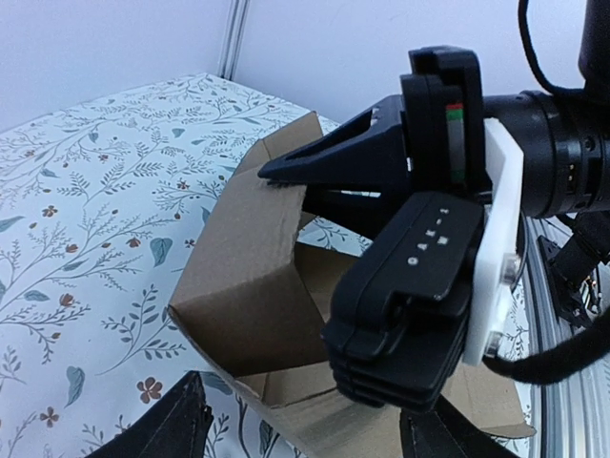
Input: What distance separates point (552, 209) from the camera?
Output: It's roughly 0.112 m from the lens.
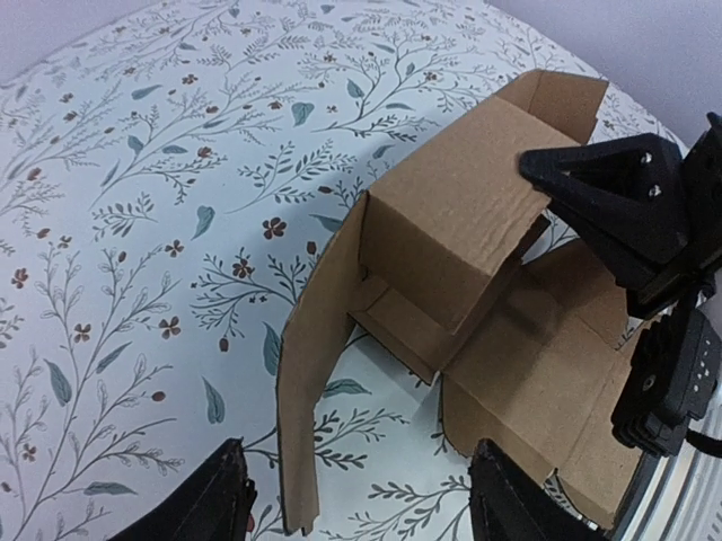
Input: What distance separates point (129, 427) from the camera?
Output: It's roughly 0.178 m from the lens.
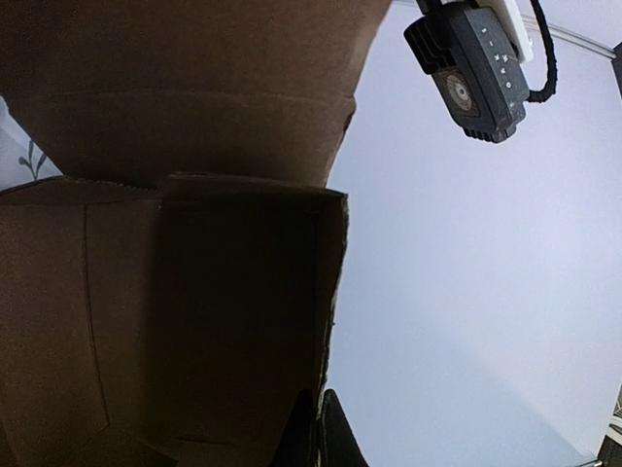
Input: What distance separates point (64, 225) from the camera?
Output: It's roughly 0.117 m from the lens.
